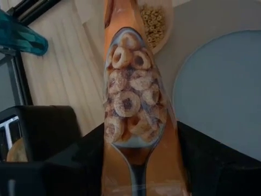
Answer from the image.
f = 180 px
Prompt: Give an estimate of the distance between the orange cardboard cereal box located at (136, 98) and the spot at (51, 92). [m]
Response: Roughly 0.492 m.

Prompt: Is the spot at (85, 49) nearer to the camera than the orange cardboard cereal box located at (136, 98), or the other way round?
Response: The orange cardboard cereal box located at (136, 98) is closer to the camera.

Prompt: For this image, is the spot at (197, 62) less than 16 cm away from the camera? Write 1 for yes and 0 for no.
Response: 0

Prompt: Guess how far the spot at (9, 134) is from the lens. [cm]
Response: 34.9 cm.

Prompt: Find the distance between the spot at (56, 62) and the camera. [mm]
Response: About 522 mm.

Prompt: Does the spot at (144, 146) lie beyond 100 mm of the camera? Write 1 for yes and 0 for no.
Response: 0

